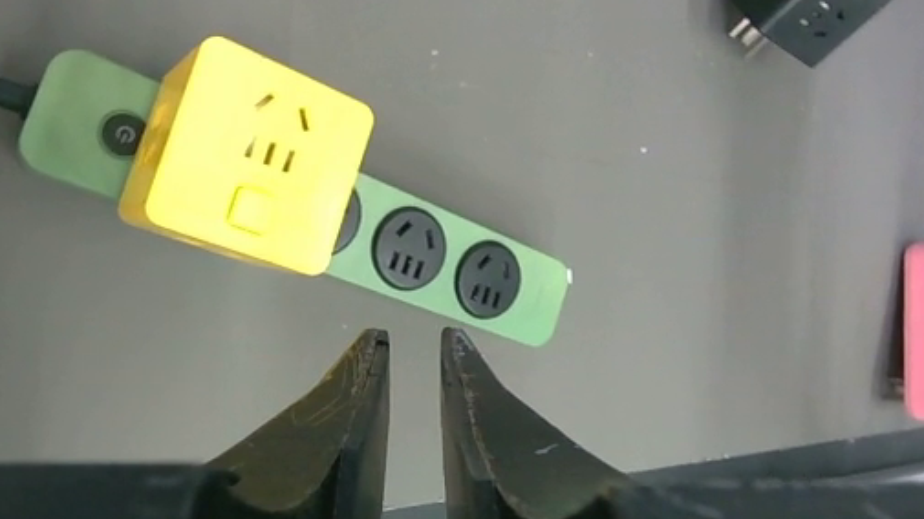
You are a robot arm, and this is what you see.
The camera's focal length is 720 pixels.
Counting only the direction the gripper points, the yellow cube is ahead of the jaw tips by 8.0 centimeters.
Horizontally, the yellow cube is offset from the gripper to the left.
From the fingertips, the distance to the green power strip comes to 16.5 centimeters.
